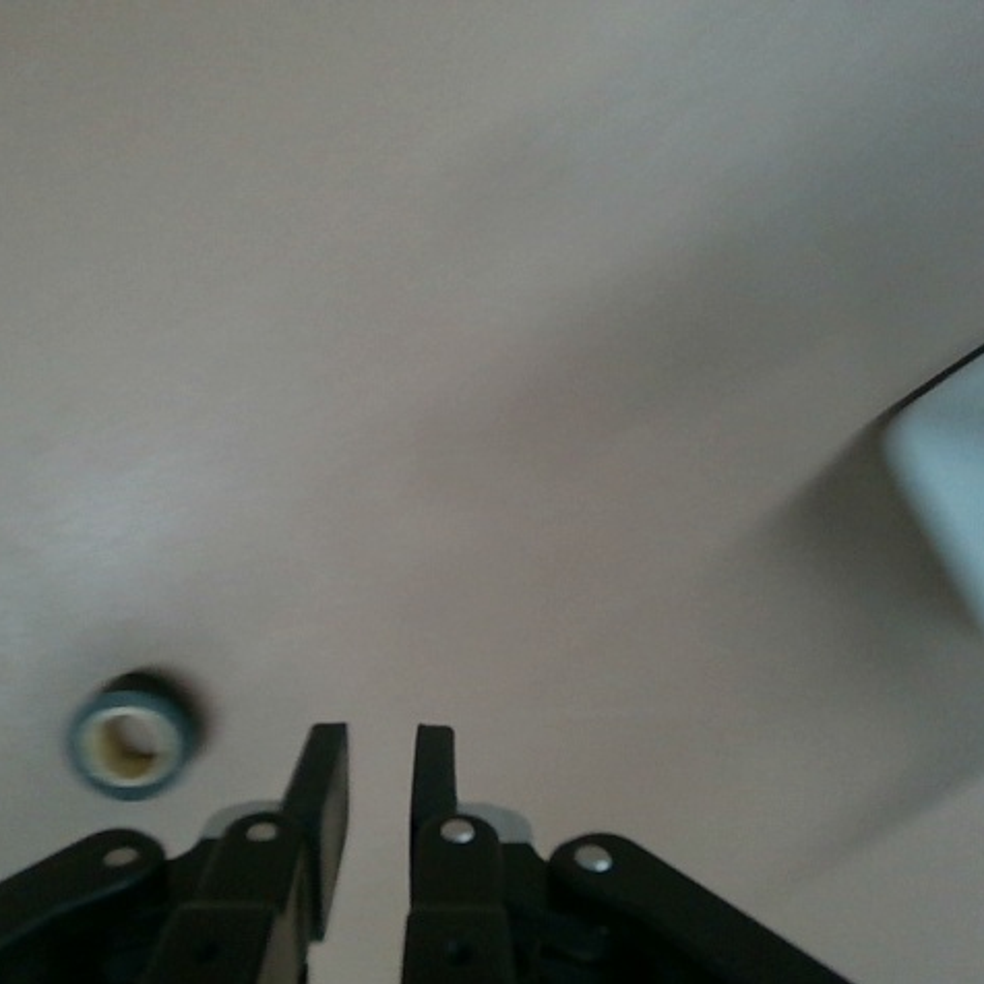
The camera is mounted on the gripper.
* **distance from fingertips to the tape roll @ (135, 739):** 22.2 cm.
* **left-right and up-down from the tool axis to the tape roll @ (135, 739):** Left by 11.9 cm and down by 5.6 cm.
